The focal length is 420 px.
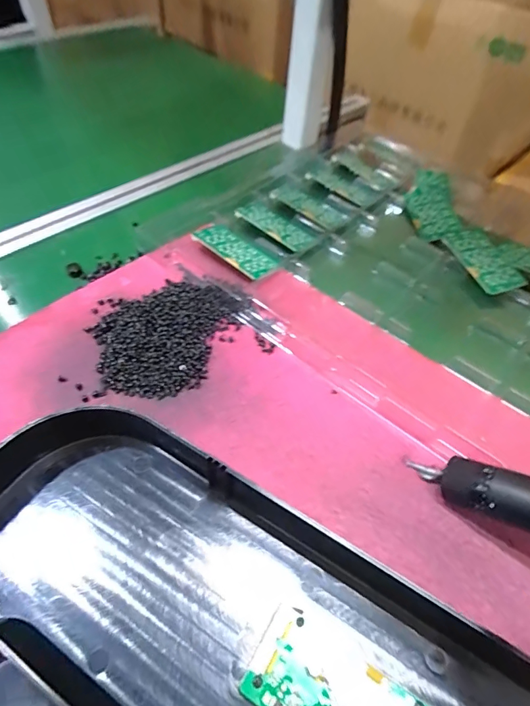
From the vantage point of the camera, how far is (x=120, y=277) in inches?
16.88

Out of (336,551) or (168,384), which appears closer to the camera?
(336,551)

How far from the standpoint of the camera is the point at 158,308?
0.390 metres

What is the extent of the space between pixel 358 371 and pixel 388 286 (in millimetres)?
132

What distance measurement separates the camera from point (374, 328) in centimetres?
41.3

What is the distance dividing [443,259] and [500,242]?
8.7 centimetres

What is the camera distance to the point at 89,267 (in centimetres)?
44.9

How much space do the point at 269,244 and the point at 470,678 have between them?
1.309ft

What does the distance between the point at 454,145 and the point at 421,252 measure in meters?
0.569

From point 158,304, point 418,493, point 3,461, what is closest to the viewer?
point 3,461

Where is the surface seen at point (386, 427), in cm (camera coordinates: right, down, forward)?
(9.8, 6.1, 34.1)

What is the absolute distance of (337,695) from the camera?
0.224 meters

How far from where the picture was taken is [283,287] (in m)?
0.430

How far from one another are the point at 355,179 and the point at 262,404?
15.12 inches

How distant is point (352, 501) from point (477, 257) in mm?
324

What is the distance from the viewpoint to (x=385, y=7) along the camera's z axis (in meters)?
0.802

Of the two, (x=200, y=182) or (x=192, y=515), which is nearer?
(x=192, y=515)

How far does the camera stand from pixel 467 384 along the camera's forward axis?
37.4cm

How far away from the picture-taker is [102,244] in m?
0.463

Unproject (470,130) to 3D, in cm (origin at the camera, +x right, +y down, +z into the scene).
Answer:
(42.1, -45.7, 86.2)

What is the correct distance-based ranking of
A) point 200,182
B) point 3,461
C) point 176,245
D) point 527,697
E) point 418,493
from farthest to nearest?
point 200,182, point 176,245, point 418,493, point 3,461, point 527,697

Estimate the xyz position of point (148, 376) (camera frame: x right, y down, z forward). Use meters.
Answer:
(-0.097, 0.020, 0.352)

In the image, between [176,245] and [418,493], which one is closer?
[418,493]
